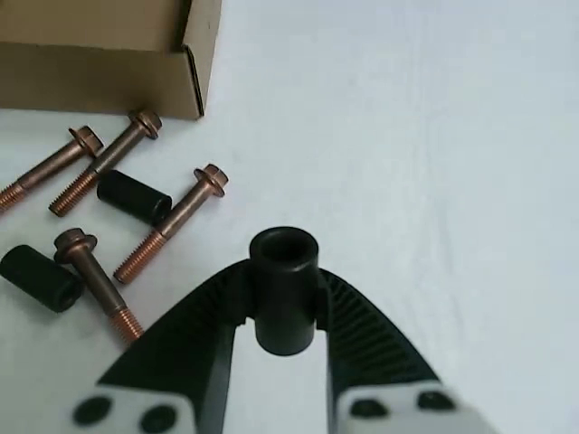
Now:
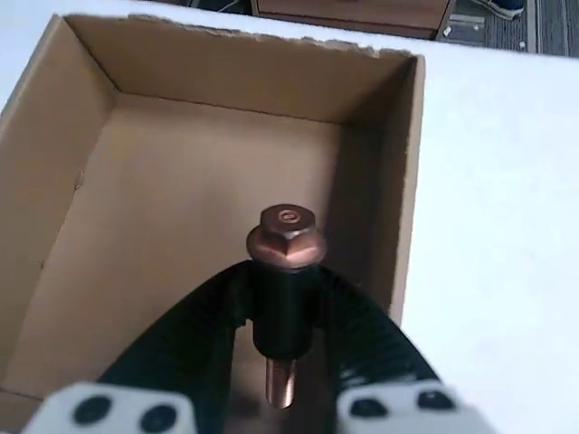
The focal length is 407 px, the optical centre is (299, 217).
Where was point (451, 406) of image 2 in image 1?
on the gripper
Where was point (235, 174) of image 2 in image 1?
out of view
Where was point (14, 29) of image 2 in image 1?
out of view
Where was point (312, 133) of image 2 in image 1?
out of view
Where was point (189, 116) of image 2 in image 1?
out of view
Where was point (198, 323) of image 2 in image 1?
on the gripper
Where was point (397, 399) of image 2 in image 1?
on the gripper
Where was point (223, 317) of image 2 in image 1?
on the gripper
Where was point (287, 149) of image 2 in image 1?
out of view
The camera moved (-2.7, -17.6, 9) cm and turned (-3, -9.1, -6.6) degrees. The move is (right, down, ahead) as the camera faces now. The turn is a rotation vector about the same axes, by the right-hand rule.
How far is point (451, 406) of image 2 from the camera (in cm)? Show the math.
In image 1: it moves with the camera, so can't triangulate
Depth by eye ≈ 7.6 cm
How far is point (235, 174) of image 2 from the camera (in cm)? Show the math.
In image 1: out of view, so can't triangulate
Depth by eye ≈ 20.9 cm
